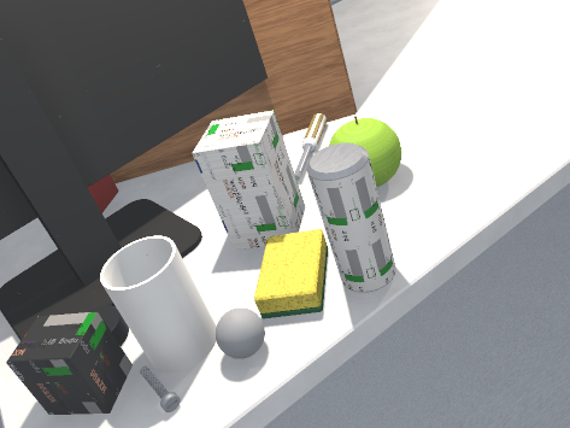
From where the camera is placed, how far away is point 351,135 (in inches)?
24.16

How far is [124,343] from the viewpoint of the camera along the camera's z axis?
0.565m

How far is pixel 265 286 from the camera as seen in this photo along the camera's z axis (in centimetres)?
53.0

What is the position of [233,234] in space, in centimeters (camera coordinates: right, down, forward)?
(-5.6, 2.2, 62.1)

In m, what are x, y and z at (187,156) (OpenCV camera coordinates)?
(-0.144, -0.086, 0.838)

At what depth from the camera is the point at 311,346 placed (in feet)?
1.614

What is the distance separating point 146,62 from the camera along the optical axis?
25.12 inches

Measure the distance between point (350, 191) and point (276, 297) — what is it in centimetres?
12.6

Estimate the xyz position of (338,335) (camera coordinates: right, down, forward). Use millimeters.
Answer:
(46, 104, 493)

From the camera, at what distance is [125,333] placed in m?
0.568

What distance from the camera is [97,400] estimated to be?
48.9 cm

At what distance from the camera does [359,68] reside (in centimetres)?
94.8

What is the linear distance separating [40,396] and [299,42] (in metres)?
0.515

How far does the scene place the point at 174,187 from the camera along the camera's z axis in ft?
2.606
